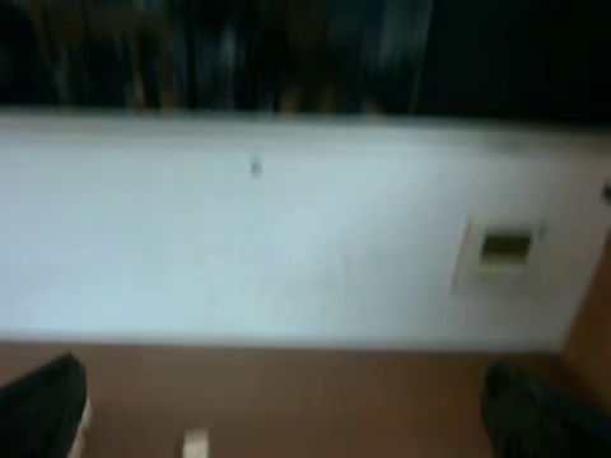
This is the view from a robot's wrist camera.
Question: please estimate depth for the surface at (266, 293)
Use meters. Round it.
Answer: 0.71 meters

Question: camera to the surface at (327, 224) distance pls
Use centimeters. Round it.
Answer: 65 centimeters

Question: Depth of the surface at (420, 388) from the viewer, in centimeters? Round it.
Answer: 68 centimeters

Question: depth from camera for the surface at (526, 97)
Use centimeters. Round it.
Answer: 61 centimeters

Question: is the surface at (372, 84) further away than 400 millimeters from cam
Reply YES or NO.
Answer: YES

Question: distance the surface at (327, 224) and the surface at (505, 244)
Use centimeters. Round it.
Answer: 30 centimeters

